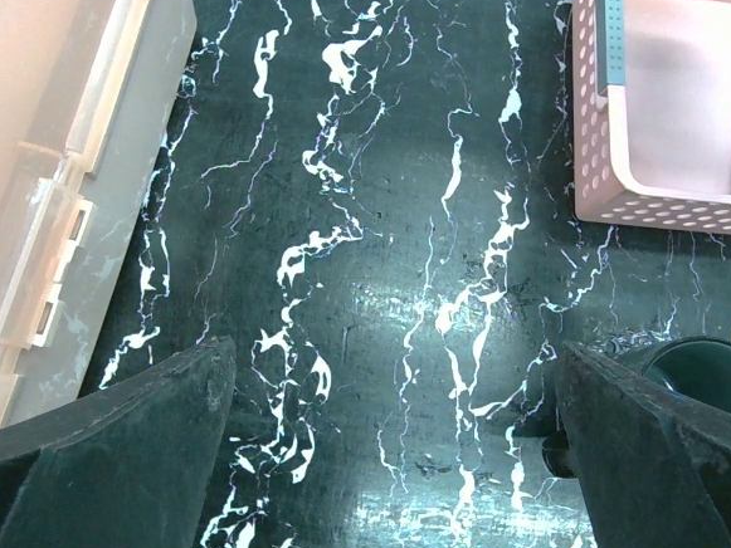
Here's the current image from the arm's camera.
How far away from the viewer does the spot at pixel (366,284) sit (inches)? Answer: Estimated at 14.1 in.
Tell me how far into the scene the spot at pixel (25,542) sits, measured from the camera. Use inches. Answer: I'd estimate 2.7 in.
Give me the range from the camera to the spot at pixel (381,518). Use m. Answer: Roughly 0.331 m.
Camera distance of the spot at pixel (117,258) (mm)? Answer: About 334 mm.
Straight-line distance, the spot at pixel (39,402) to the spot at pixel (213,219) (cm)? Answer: Around 14.7 cm.
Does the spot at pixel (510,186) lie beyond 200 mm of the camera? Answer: yep
